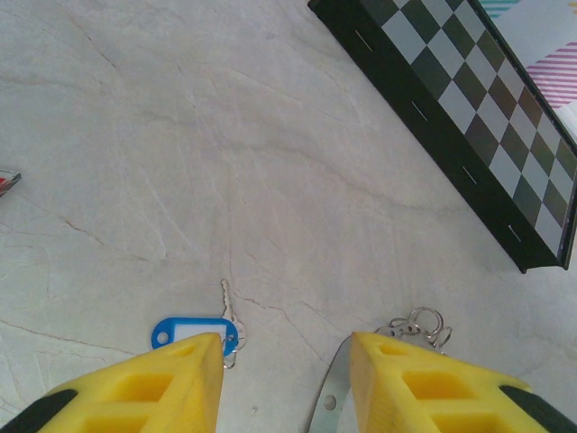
In the end effector frame, the vertical misalignment between the approach axis and the chequered board at (x=445, y=42) is 7.6 centimetres up.
Along the camera's viewing axis, the chequered board at (x=445, y=42) is 33.7 centimetres out.
Lining my fingers up with the chequered board at (x=445, y=42) takes a sideways move of 15.6 centimetres to the right.
